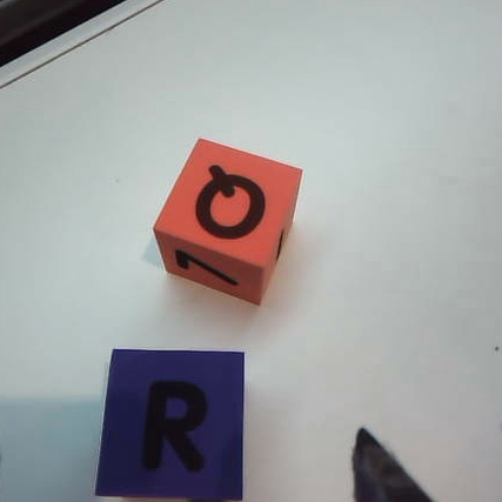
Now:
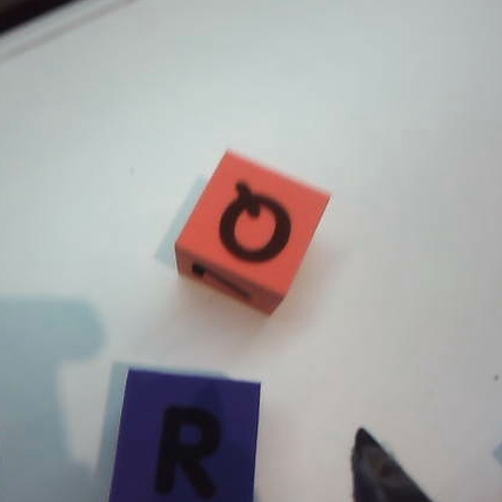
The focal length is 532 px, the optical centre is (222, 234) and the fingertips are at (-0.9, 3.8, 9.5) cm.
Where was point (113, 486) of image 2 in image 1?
[100, 467]
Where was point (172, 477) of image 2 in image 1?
[159, 452]
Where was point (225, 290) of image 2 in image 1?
[212, 282]
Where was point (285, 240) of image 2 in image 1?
[260, 214]
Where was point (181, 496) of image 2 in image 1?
[170, 471]
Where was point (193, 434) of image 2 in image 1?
[179, 407]
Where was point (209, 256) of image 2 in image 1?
[188, 237]
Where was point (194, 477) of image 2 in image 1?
[182, 450]
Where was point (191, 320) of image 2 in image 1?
[181, 315]
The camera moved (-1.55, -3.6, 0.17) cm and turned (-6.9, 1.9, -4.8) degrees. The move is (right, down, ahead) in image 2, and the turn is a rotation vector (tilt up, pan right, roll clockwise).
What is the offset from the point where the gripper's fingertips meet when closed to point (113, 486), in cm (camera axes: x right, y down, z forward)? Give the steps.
Same point in image 1: (100, 467)
Lens distortion: small
Without the rotation = (100, 467) rotated by (6.9, -1.9, 4.8) degrees = (71, 385)
Parallax in y = 385 − 486 = -101 px
Pixels from centre = 385 − 234 = 151 px
Depth = (focal length × move down − pixels from centre × move ahead) ÷ parallax = (532 × (-3.6) − 151 × 0.17) ÷ (-101) = (-1915.2 − 25.67) ÷ (-101) = -1940.87 ÷ (-101) = 19.2 cm
Right of the camera = (x − centre x) × depth ÷ focal length = (113 − 222) × 19.2 ÷ 532 = -3.9 cm
Down from the camera = (y − centre y) × depth ÷ focal length = (486 − 234) × 19.2 ÷ 532 = 9.1 cm
From the fingertips = (right, down, depth) − fingertips = (-3.9, 9.1, 19.2) − (-0.9, 3.8, 9.5) = (-3.0, 5.3, 9.7) cm
Between the fingers? no
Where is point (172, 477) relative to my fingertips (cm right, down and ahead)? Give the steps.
Same point in image 1: (159, 452)
Lens distortion: small
Without the rotation = (159, 452) rotated by (6.9, -1.9, 4.8) degrees = (129, 375)
Parallax in y = 375 − 477 = -102 px
Pixels from centre = 375 − 234 = 141 px
Depth = (focal length × move down − pixels from centre × move ahead) ÷ parallax = (532 × (-3.6) − 141 × 0.17) ÷ (-102) = (-1915.2 − 23.97) ÷ (-102) = -1939.17 ÷ (-102) = 19.0 cm
Right of the camera = (x − centre x) × depth ÷ focal length = (172 − 222) × 19.0 ÷ 532 = -1.8 cm
Down from the camera = (y − centre y) × depth ÷ focal length = (477 − 234) × 19.0 ÷ 532 = 8.7 cm
From the fingertips = (right, down, depth) − fingertips = (-1.8, 8.7, 19.0) − (-0.9, 3.8, 9.5) = (-0.9, 4.9, 9.5) cm
Between the fingers? no
